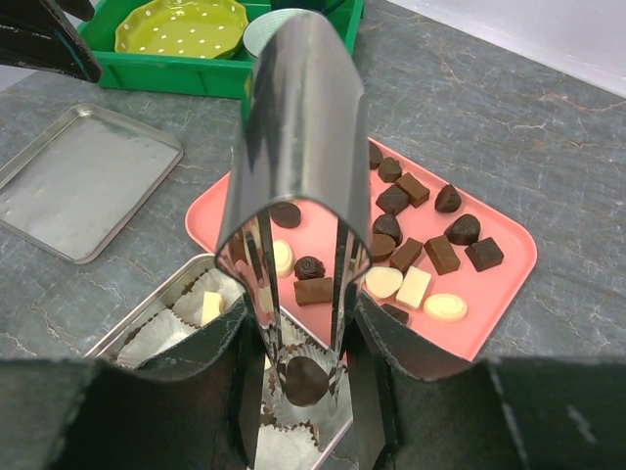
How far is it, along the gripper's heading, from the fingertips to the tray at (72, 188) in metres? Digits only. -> 0.251
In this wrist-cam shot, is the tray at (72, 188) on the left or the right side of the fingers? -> left
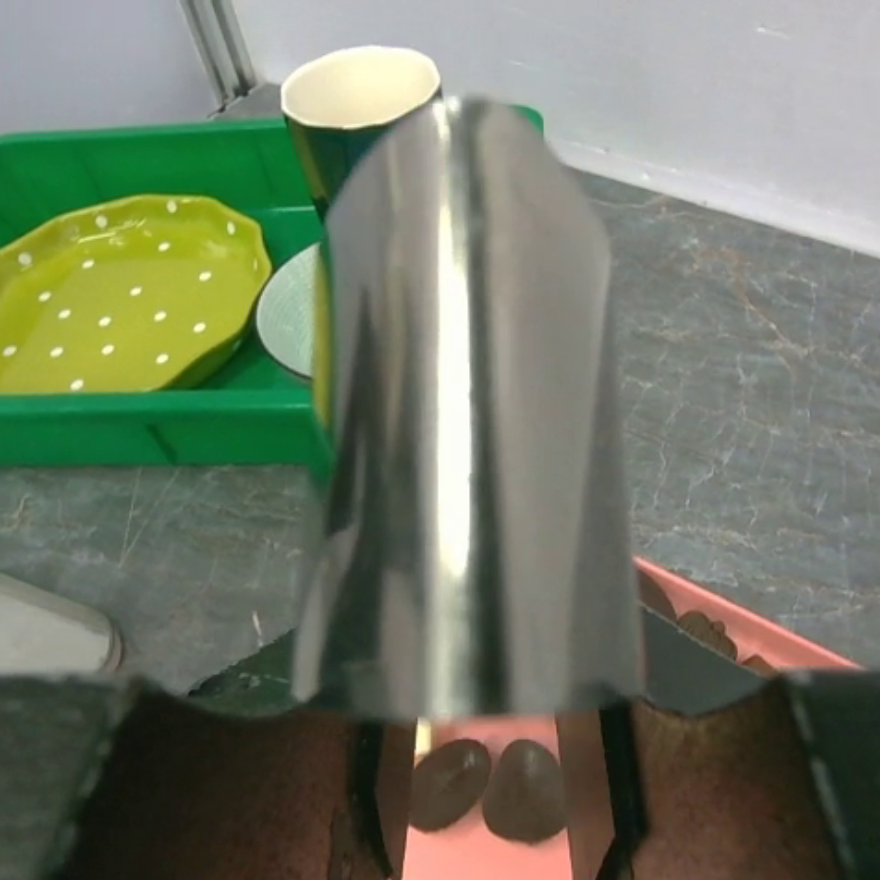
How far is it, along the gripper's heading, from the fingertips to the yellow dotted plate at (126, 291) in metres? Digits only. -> 0.284
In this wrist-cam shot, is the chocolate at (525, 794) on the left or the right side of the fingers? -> right
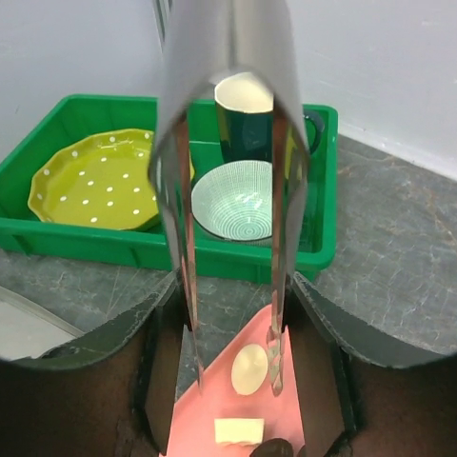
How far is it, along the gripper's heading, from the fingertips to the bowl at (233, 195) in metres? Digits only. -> 0.206
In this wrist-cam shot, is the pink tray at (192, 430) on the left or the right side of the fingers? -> left
